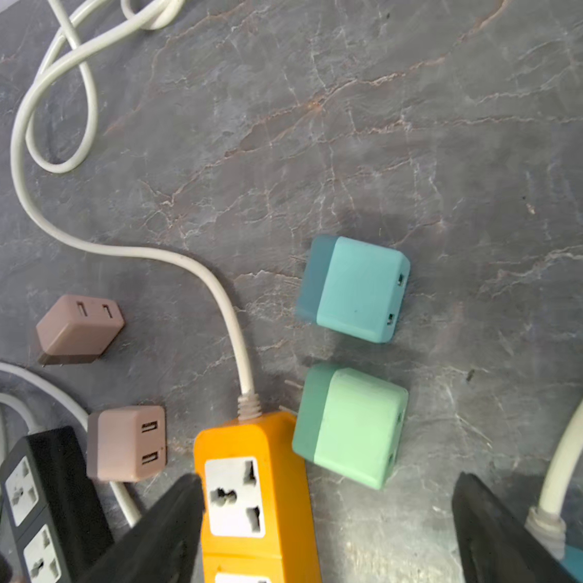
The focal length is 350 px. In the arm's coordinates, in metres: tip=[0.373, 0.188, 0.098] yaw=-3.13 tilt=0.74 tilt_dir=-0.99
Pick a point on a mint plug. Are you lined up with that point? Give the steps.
Mint plug: at (353, 426)
Spot straight below the gripper: (382, 443)
Gap right in the picture ≈ -0.012 m
Gap up in the picture ≈ 0.005 m
Picture right, in the arm's axes = (cos(yaw), sin(yaw)) = (cos(-3.13), sin(-3.13)) = (-1.000, -0.012)
Picture up, in the arm's axes = (-sin(yaw), cos(yaw)) = (0.012, -1.000)
Move = gap right · picture right + gap up · picture up = -0.012 · (-1.000, -0.012) + 0.005 · (0.012, -1.000) = (0.012, -0.005) m
New position = tip + move = (0.373, 0.188) + (0.012, -0.005) = (0.385, 0.183) m
Distance to move = √(0.012² + (-0.005)²) = 0.013 m
Lined up (within 0.02 m)? 0.013 < 0.02, so yes
